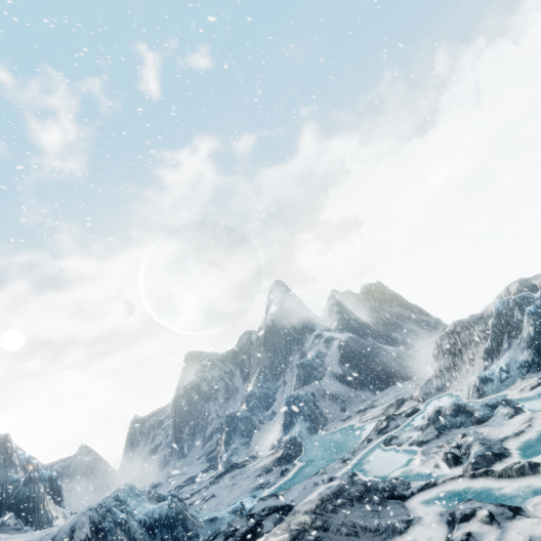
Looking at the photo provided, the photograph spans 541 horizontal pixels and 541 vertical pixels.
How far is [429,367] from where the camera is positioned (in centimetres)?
5317

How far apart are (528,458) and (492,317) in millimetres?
18437

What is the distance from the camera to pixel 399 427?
26.9 meters

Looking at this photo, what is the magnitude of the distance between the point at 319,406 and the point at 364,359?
39.4ft

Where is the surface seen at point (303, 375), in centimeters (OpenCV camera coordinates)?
(579, 1873, 5795)

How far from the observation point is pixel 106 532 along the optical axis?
1931cm

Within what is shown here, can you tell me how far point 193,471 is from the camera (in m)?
70.0

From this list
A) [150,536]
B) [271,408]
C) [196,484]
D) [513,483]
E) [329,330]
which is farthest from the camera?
[329,330]

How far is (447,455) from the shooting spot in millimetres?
15573

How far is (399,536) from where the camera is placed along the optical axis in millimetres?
11911

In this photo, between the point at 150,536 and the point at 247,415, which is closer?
the point at 150,536

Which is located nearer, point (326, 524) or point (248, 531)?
point (326, 524)

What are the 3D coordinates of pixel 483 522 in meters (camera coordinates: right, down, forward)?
(6.37, 7.60, 10.08)

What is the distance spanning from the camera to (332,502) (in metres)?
14.5

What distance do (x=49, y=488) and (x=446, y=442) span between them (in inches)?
1535

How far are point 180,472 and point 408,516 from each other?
71.8 meters

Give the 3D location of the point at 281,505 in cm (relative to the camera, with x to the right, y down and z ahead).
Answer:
(65, 1475, 2064)

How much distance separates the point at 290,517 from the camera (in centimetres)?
1443

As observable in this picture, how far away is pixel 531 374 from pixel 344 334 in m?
44.7

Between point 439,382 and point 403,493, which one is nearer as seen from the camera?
point 403,493

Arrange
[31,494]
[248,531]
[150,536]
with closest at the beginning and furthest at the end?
[248,531]
[150,536]
[31,494]

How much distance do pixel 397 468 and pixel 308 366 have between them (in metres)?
40.0

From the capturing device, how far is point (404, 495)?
47.6 feet
